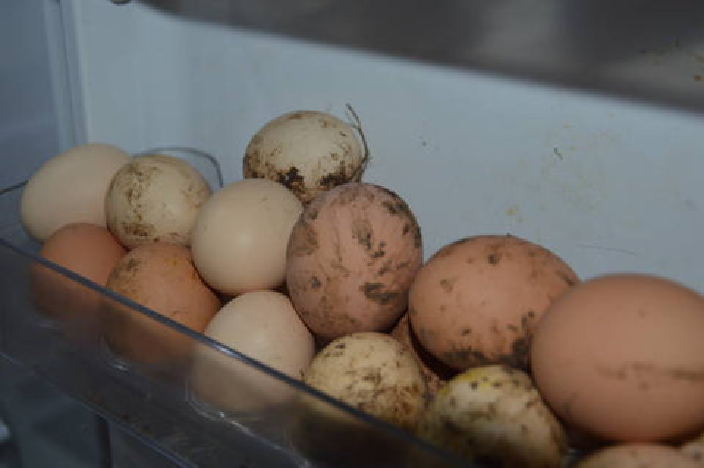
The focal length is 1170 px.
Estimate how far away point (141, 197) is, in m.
0.455
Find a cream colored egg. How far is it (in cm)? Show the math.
Position in the image: (258, 342)
Edge pixels: (210, 405), (291, 304)
Size in pixels = √((291 − 210)² + (405 − 304)²) = 129 px
Real size ≈ 4.5 cm
Depth = focal length × real size / size in pixels = 1170 × 4.5 / 129 = 40.8 cm
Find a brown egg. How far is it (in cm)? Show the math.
Position in the image: (484, 300)
Edge pixels: (415, 333), (563, 261)
Size in pixels = √((563 − 415)² + (333 − 261)²) = 165 px
Real size ≈ 5.3 cm
Depth = focal length × real size / size in pixels = 1170 × 5.3 / 165 = 37.6 cm
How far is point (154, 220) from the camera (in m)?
0.454
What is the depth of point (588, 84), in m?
0.397
